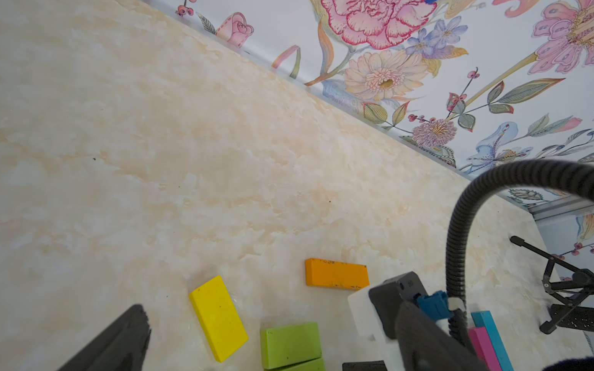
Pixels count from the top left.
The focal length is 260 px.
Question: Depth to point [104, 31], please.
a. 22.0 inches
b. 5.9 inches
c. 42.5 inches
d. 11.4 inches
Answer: d

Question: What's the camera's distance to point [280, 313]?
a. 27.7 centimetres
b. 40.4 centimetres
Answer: a

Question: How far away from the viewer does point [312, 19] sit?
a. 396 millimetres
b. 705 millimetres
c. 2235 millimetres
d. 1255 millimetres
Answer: a

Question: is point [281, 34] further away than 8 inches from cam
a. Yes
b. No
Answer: a

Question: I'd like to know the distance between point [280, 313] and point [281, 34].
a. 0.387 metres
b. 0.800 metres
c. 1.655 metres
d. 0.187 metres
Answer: a

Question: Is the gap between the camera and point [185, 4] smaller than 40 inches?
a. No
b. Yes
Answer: b

